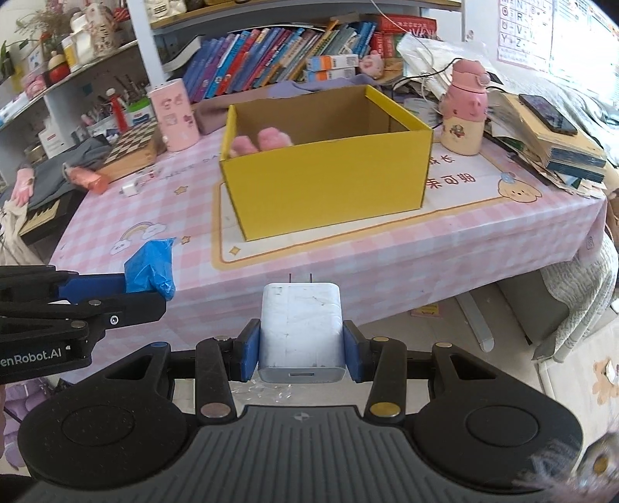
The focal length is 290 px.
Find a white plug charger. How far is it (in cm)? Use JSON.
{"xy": [301, 329], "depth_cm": 12.8}
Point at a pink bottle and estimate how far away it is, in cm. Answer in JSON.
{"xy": [464, 112], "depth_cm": 39.9}
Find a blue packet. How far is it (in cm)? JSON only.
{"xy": [151, 267], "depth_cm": 15.2}
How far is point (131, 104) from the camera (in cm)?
72.6
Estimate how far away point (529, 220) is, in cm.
34.4
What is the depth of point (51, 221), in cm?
50.3
